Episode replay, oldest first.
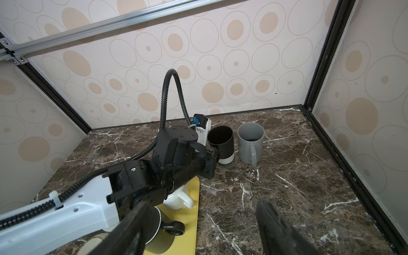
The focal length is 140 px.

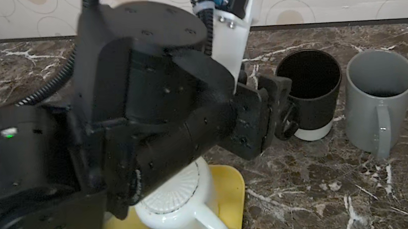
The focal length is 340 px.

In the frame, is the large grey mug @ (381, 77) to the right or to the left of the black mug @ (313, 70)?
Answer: right
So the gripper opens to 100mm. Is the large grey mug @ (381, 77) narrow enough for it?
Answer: yep
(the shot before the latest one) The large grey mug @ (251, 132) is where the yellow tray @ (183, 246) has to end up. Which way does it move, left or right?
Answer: right
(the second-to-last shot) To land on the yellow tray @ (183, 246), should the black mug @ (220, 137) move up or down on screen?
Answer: down
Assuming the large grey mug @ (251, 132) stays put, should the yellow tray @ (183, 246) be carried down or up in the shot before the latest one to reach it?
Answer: up
